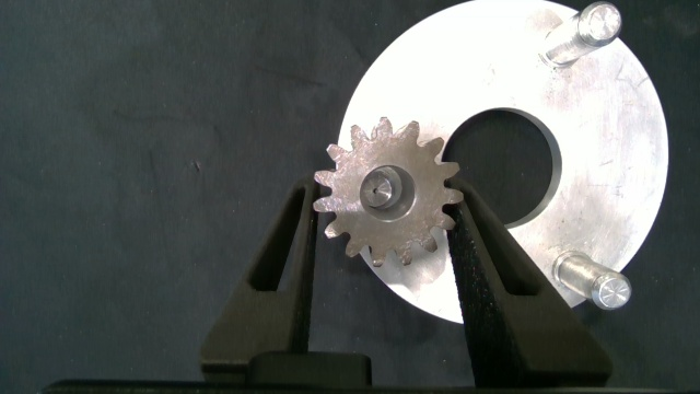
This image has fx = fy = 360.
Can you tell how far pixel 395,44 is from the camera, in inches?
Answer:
roughly 5.5 in
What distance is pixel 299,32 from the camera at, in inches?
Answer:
roughly 5.8 in
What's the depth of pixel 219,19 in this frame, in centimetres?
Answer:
roughly 14.6 cm
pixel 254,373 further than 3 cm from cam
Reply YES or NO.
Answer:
YES
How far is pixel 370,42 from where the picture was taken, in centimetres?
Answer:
roughly 14.7 cm
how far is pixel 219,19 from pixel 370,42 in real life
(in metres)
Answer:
roughly 0.063 m
